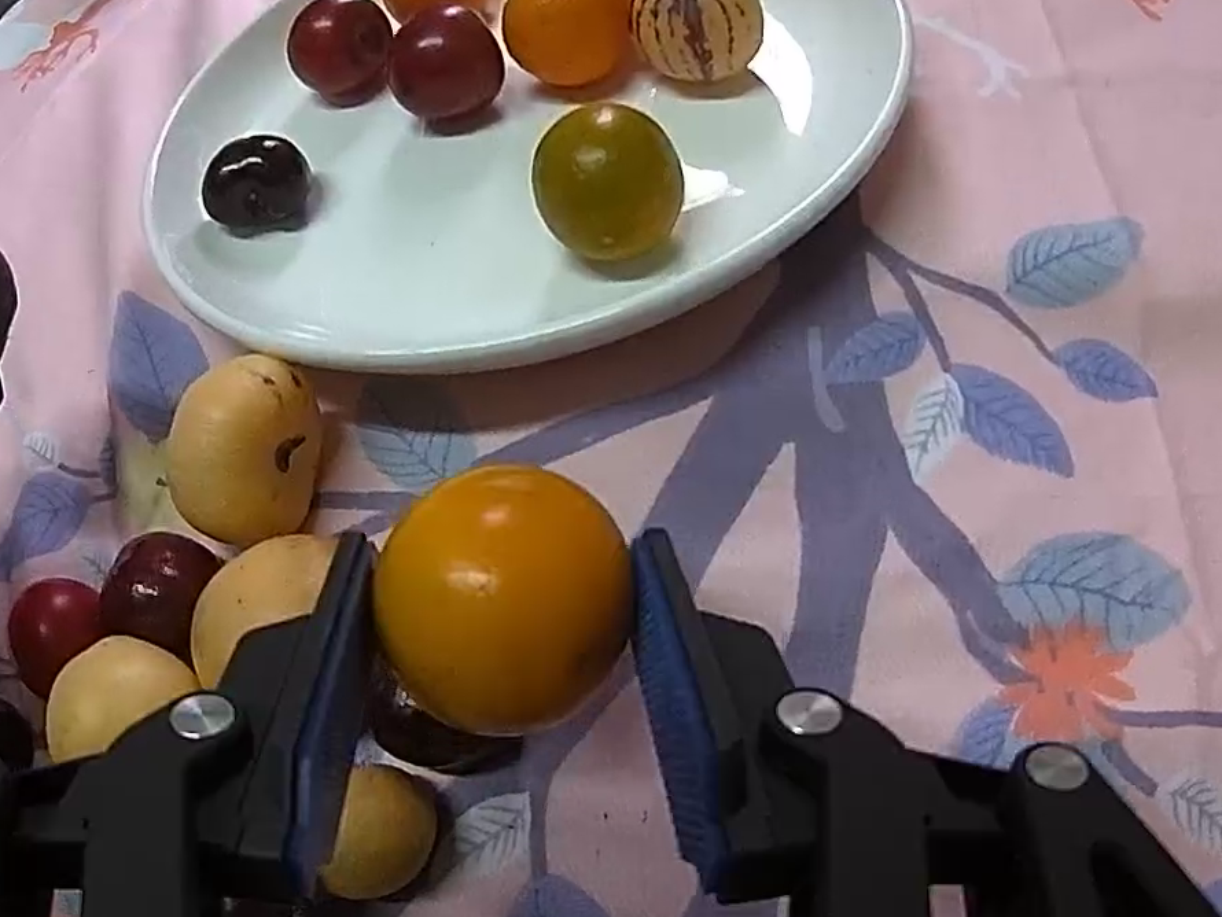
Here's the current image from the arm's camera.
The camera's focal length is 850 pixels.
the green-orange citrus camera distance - 19.9 centimetres
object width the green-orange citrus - 3.8 centimetres
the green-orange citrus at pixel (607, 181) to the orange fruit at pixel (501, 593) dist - 12.2 centimetres
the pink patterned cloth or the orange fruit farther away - the pink patterned cloth
